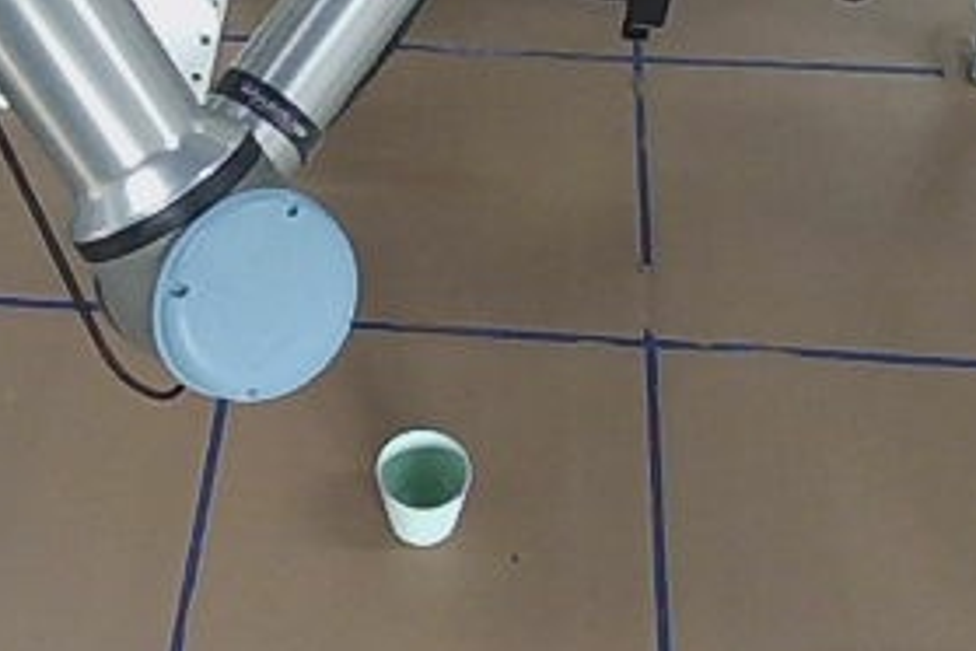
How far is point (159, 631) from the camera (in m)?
1.068
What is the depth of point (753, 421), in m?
1.190
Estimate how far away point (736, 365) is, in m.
1.226
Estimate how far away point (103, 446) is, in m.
1.169
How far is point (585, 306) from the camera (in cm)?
126.5
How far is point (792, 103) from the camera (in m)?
1.423
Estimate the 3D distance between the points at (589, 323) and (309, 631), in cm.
41.0
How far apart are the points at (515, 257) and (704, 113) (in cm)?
29.9
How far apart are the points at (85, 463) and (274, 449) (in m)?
0.169
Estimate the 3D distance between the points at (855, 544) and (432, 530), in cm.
36.7
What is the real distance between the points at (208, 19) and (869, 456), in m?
0.857
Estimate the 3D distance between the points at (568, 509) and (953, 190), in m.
0.571
